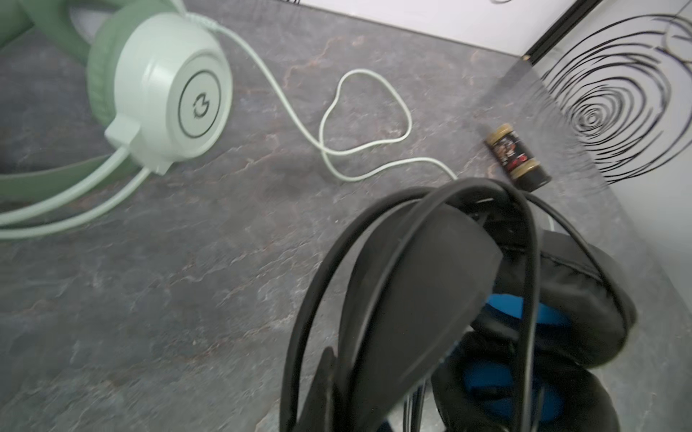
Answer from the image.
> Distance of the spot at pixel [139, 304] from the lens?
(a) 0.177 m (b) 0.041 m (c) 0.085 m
(a)
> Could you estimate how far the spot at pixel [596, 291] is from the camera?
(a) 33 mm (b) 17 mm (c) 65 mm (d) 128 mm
(d)
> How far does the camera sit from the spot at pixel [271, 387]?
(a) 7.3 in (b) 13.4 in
(a)
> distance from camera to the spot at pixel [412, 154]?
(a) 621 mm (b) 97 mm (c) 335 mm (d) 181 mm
(c)
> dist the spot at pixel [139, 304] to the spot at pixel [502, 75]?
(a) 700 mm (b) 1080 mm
(a)
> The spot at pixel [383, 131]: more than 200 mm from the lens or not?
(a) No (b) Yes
(b)
